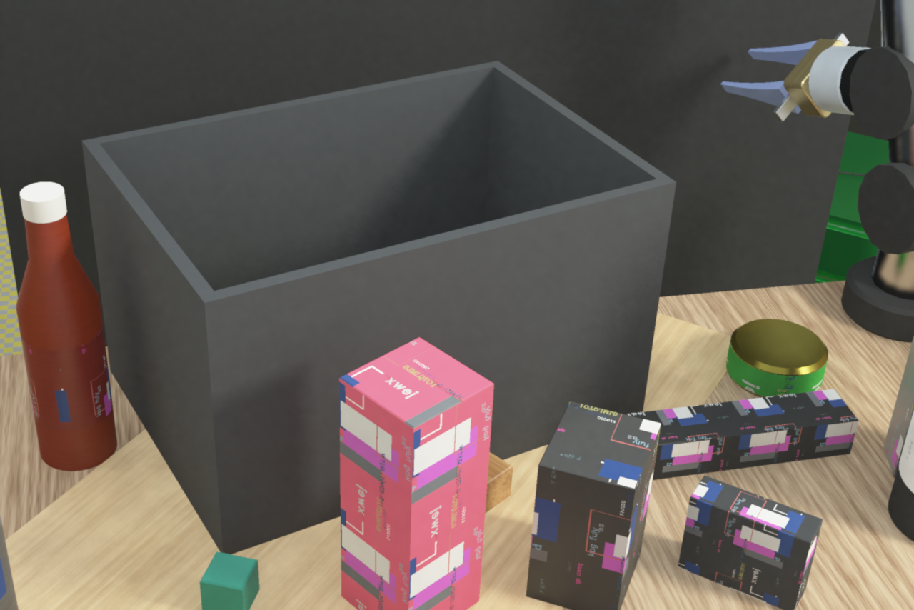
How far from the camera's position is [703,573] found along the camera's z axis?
3.191ft

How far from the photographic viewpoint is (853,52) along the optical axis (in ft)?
4.155

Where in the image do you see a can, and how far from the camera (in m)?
(776, 358), 1.153 m

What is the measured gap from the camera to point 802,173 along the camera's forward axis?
1589 mm

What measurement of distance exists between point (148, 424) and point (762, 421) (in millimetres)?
495

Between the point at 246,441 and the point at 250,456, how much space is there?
0.014m

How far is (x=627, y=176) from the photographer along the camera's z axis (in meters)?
1.056

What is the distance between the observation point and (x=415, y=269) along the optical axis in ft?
3.050

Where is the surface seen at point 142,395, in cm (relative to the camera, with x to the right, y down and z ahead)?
(-25.2, 7.2, 107.2)

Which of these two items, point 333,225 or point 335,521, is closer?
point 335,521

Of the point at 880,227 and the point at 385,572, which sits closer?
the point at 385,572

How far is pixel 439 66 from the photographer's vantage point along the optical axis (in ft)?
4.633

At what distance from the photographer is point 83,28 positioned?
1308mm

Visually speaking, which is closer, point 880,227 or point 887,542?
point 887,542

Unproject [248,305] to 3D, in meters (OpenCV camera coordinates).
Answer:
(-0.136, 0.000, 0.871)

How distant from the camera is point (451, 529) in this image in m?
0.878

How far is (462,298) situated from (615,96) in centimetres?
58.5

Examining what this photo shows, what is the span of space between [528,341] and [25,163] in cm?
63.0
